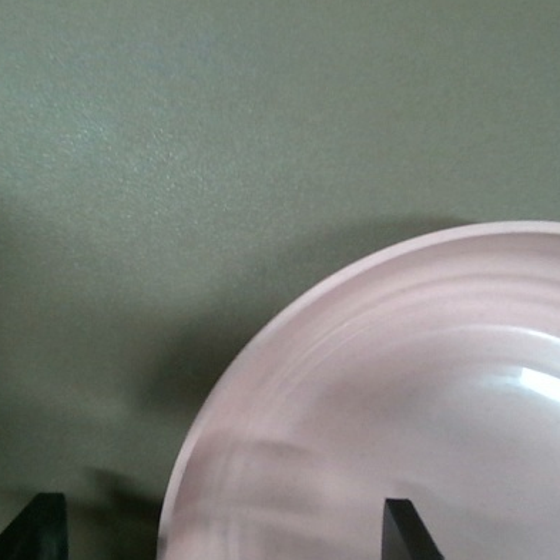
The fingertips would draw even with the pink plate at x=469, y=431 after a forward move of 9 mm.
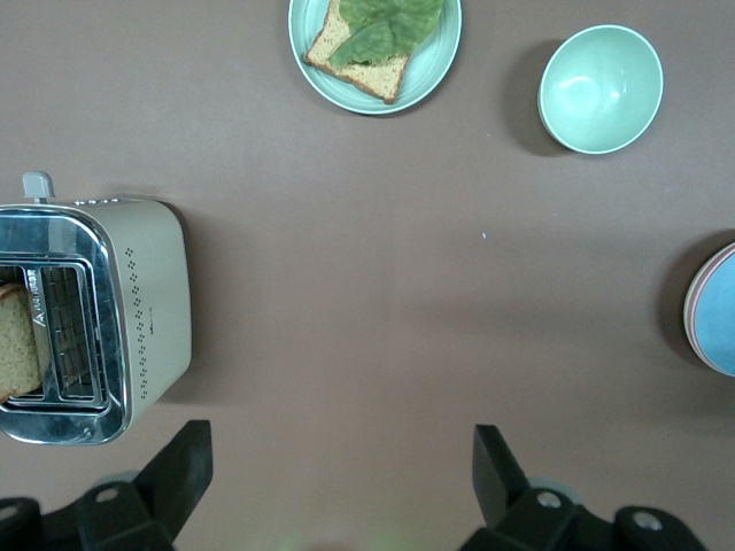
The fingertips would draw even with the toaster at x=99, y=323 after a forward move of 269 mm.
